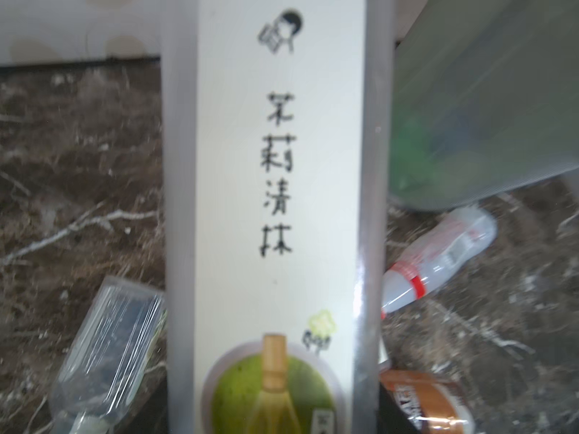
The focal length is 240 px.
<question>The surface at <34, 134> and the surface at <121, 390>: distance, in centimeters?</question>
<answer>29.0</answer>
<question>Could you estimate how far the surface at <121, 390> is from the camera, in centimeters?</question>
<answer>18.8</answer>
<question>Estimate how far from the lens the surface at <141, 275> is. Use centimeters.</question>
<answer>25.5</answer>
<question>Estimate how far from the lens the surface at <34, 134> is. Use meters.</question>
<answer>0.262</answer>
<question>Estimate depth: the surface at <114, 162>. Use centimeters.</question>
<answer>28.0</answer>
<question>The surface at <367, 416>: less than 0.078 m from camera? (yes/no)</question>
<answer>yes</answer>
